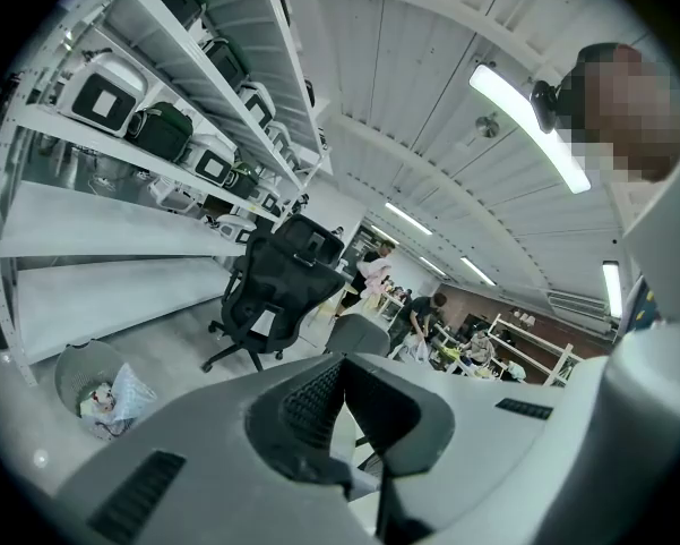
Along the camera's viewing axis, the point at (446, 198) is 2.59 m out.
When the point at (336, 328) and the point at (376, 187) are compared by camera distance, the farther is the point at (376, 187).
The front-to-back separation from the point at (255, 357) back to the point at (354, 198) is 3.82 m.
